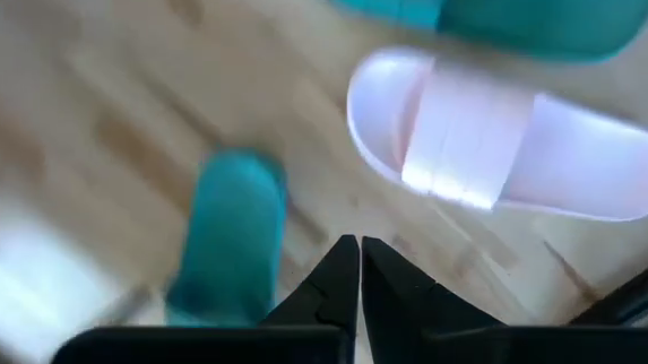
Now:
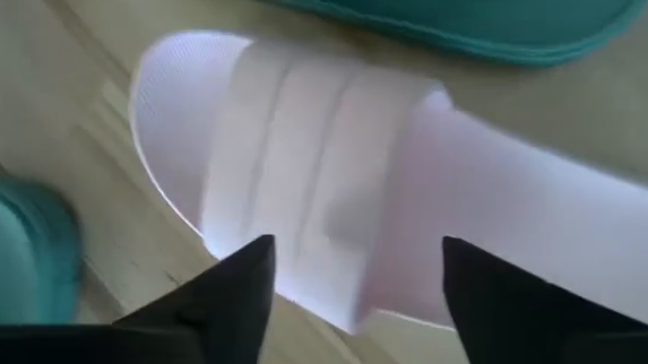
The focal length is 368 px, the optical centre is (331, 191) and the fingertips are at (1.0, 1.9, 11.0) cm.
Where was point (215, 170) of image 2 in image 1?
[416, 139]
